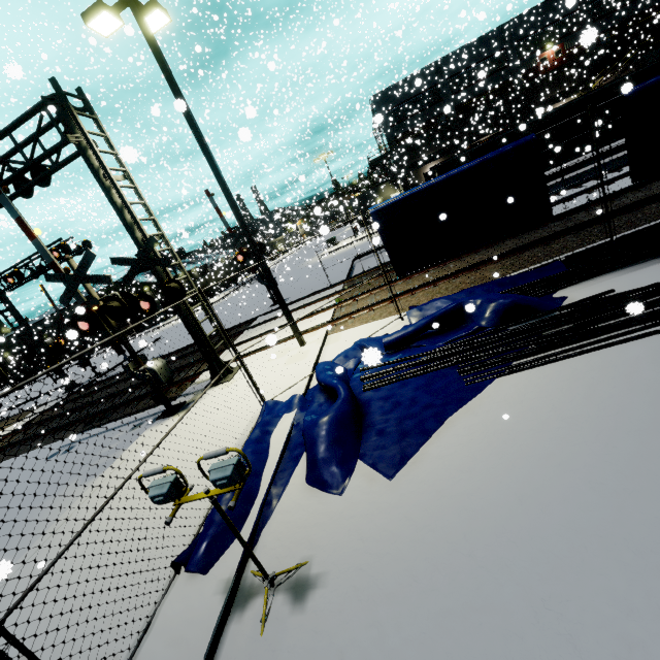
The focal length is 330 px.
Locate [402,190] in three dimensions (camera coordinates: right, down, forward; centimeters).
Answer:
(1099, -2112, 4988)

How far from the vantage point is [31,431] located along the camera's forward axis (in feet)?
57.4

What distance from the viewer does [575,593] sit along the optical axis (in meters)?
2.58

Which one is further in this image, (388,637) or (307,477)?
(307,477)

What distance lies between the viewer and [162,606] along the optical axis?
389cm

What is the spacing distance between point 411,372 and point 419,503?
9.33 ft

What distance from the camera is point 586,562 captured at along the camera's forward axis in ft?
8.96

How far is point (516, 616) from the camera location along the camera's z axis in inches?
103

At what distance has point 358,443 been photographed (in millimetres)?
5227

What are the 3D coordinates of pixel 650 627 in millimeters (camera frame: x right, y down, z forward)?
(2200, 2044, 2268)

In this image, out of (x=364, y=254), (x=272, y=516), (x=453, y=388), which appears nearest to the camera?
(x=272, y=516)

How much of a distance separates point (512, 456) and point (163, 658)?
4.30 m

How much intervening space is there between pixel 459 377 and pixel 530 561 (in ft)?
10.3

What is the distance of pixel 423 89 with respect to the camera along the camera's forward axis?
3806 centimetres

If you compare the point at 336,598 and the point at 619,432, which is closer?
the point at 336,598

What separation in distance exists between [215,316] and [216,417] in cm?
289

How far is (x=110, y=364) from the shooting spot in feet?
93.9

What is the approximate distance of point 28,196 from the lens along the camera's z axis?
34.7 feet

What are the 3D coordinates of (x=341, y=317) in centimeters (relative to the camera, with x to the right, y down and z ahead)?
(41, -45, 1144)

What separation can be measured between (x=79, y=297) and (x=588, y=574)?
37.6 ft

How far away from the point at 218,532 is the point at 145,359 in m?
7.18

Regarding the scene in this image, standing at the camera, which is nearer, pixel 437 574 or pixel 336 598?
pixel 437 574

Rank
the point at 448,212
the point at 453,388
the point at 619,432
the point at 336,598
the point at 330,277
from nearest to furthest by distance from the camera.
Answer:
the point at 336,598, the point at 619,432, the point at 453,388, the point at 448,212, the point at 330,277
